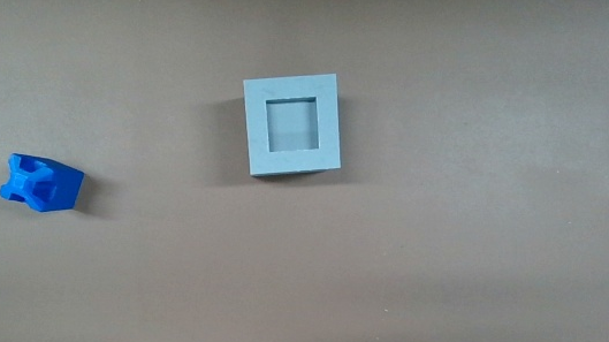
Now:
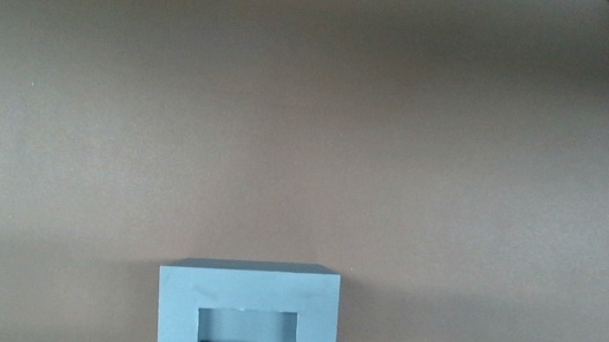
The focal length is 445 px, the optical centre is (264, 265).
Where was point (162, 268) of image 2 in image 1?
[245, 81]
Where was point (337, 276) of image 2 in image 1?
[335, 74]
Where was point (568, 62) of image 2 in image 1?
out of view
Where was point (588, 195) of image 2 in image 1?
[479, 29]
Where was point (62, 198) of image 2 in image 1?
[167, 70]
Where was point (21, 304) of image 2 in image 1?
[151, 138]
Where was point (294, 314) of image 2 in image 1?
[314, 100]
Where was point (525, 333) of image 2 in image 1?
[450, 119]
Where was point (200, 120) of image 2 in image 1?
[243, 11]
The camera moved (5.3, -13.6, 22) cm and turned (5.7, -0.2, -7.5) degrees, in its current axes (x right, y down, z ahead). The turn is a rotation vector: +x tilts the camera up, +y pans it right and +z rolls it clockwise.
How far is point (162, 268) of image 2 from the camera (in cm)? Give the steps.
In image 1: (245, 81)
Lens distortion: small
Corrected for the turn = (245, 81) rotated by (-5.7, 0.2, 7.5) degrees = (268, 130)
Disparity in y = 130 − 268 = -138 px
Pixels from centre = 130 − 265 = -135 px
Depth = (focal length × move down − pixels from centre × move ahead) ÷ disparity = (445 × (-13.6) − (-135) × 22) ÷ (-138) = (-6052 − (-2970)) ÷ (-138) = -3082 ÷ (-138) = 22.3 cm
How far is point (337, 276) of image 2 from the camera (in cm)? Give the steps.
In image 1: (335, 74)
Lens distortion: small
Corrected for the turn = (335, 74) rotated by (-5.7, 0.2, 7.5) degrees = (355, 135)
Disparity in y = 135 − 276 = -141 px
Pixels from centre = 135 − 265 = -130 px
Depth = (focal length × move down − pixels from centre × move ahead) ÷ disparity = (445 × (-13.6) − (-130) × 22) ÷ (-141) = (-6052 − (-2860)) ÷ (-141) = -3192 ÷ (-141) = 22.6 cm
